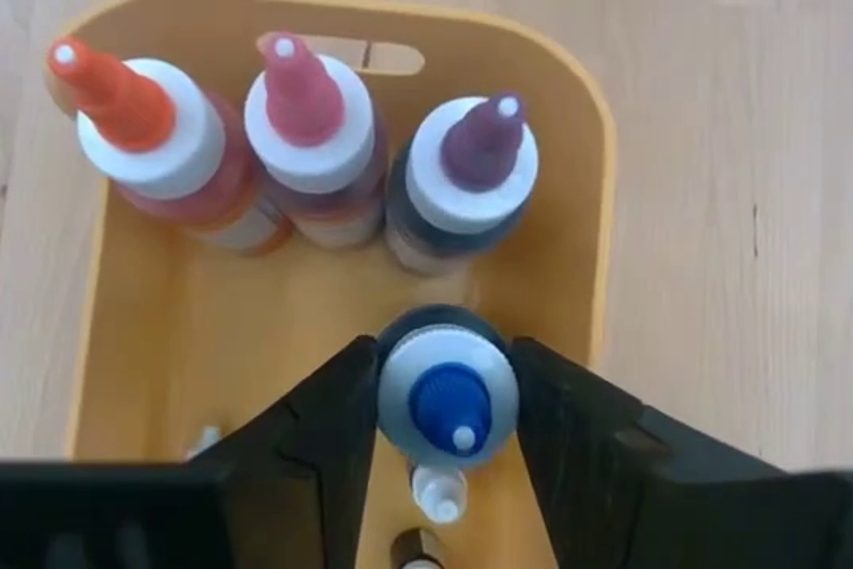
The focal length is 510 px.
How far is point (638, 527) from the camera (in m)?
0.060
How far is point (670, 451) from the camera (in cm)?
6.2
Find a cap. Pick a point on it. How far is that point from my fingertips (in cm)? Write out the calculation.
Where the fingertips would meet: pixel (441, 371), depth ≈ 10.9 cm
Cap: pixel (125, 101), depth ≈ 9.4 cm
Ahead = object depth - fingertip depth = 9.4 - 10.9 = -1.5 cm
Right of the fingertips ≈ -6.0 cm
Down from the fingertips ≈ -5.2 cm
Total distance = √(ahead² + right² + down²) = √((-1.5)² + (-6.0)² + (-5.2)²) = 8.1 cm
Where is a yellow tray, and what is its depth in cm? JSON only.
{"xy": [215, 324], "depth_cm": 19.9}
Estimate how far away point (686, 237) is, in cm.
21.0
